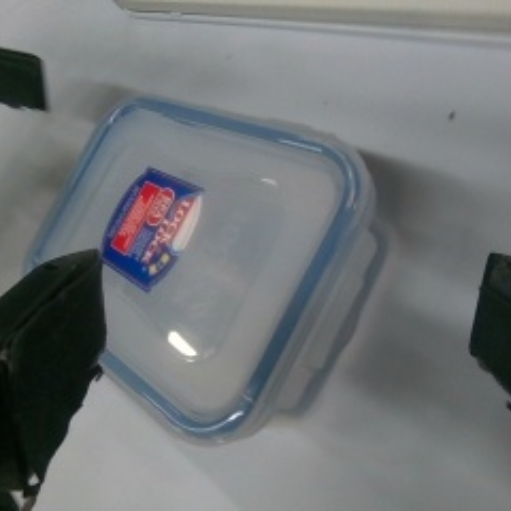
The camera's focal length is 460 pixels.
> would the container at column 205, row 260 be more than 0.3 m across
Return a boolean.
False
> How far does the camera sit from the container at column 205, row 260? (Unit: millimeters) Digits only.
135
